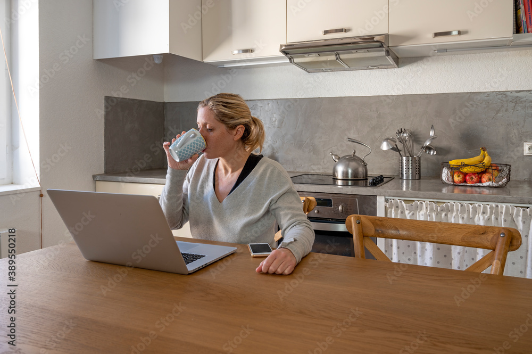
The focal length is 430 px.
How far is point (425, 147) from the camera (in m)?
2.387
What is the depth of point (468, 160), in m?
2.229
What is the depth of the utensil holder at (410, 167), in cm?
242.0
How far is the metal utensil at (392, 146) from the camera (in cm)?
244.1
